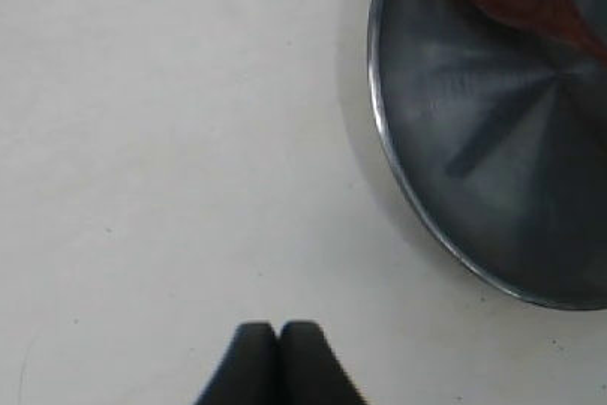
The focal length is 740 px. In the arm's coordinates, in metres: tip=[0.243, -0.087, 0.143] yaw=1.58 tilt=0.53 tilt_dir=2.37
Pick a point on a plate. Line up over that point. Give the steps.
Plate: at (526, 156)
Spot straight below the gripper: (115, 277)
Offset right in the picture: about 0.171 m
Offset up in the picture: about 0.043 m
Picture right, in the arm's axes = (cos(yaw), sin(yaw)) = (cos(1.58), sin(1.58)) = (-0.009, 1.000)
Picture up, in the arm's axes = (-sin(yaw), cos(yaw)) = (-1.000, -0.009)
Move = offset right * picture right + offset up * picture up = 0.171 * (-0.009, 1.000) + 0.043 * (-1.000, -0.009) = (-0.045, 0.171) m
Goal = tip + move = (0.243, -0.087) + (-0.045, 0.171) = (0.198, 0.084) m
Distance to move = sqrt((-0.045)^2 + 0.171^2) = 0.177 m
Lined up to begin with (within 0.02 m)? 0.177 >= 0.02, so no
